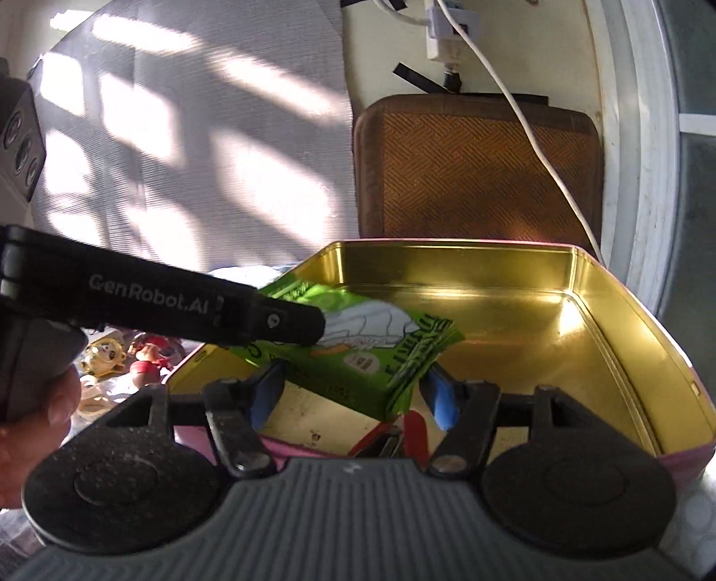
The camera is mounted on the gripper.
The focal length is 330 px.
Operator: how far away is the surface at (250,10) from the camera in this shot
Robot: 13.6 inches.
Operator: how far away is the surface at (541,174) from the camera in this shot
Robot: 14.9 inches.
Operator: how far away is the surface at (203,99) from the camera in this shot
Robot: 16.0 inches.
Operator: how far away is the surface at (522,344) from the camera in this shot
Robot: 11.3 inches.
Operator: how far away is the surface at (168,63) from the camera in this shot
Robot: 14.9 inches.
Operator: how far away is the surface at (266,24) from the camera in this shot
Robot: 14.0 inches.
